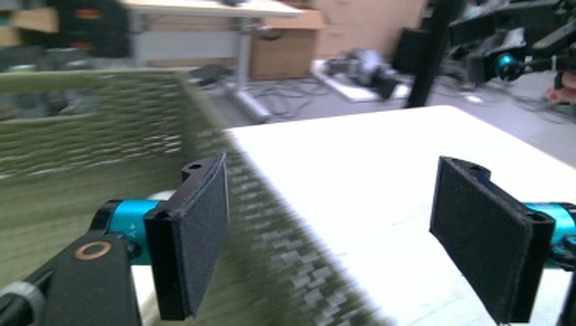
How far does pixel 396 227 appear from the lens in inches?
15.59

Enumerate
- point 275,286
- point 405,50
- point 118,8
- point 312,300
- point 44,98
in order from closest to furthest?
point 312,300 < point 275,286 < point 44,98 < point 118,8 < point 405,50

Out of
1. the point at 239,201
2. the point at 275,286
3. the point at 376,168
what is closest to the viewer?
the point at 275,286

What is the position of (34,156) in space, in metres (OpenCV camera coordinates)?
(-0.267, -0.007, 0.361)

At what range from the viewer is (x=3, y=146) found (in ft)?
1.127

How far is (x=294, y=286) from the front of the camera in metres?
0.219

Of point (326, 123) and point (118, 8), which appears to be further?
point (118, 8)

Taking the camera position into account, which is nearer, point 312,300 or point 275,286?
point 312,300

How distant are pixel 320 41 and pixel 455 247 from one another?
3.125 metres

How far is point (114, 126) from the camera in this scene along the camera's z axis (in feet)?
1.265

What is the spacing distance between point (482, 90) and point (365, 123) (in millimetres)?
3177

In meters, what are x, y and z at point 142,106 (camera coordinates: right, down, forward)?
(-0.166, -0.065, 0.389)

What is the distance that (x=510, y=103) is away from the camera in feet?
9.937

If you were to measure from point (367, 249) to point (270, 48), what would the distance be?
7.625ft

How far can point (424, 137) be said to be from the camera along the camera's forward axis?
2.025 feet

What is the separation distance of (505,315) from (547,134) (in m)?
3.112

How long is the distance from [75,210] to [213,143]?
0.160 metres

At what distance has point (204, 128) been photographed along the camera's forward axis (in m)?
0.329

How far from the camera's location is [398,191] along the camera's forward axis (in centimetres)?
45.8

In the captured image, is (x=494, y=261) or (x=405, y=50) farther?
(x=405, y=50)

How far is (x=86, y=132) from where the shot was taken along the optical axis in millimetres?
375

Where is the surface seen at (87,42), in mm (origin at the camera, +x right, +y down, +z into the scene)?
(-1427, -859, 2433)

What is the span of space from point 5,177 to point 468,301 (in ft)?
1.587
